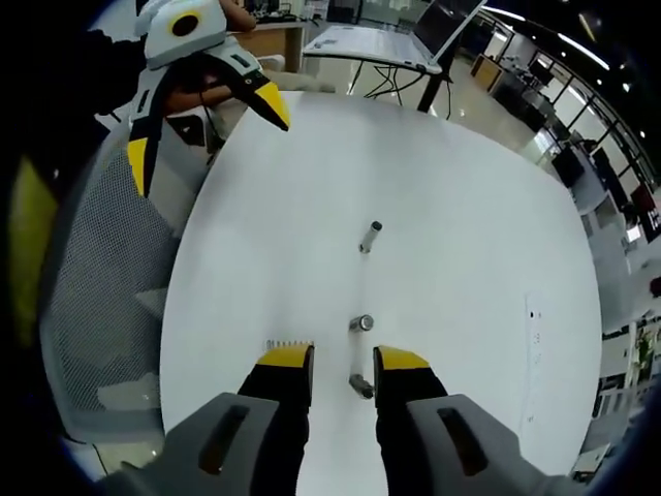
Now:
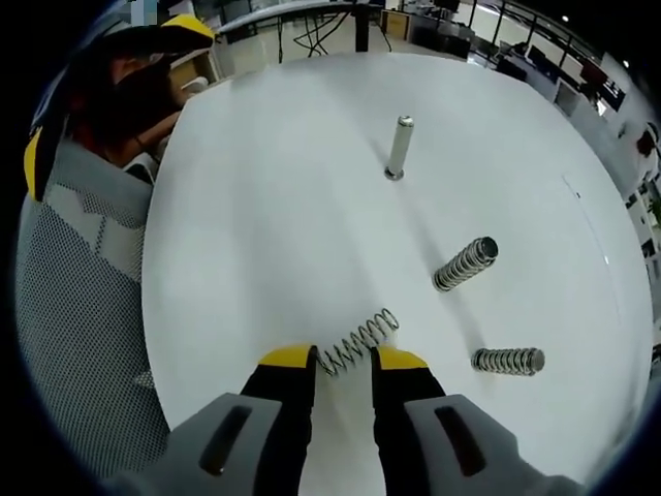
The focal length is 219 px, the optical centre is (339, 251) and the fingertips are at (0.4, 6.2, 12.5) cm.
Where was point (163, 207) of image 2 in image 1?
[212, 198]
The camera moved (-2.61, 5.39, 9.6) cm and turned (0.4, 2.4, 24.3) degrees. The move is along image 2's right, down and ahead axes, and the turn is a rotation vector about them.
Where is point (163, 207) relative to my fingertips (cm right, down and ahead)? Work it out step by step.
Match in image 1: (212, 198)
Lens distortion: too large to triangulate
Estimated depth ≈ 17.5 cm
Right of the camera ≈ -18.9 cm
Down from the camera ≈ -4.8 cm
Offset = (right, down, depth) − fingertips = (-18.9, -4.8, 17.5) − (0.4, 6.2, 12.5) = (-19.3, -11.0, 5.0) cm
Would closing now pinch that exact spot? no
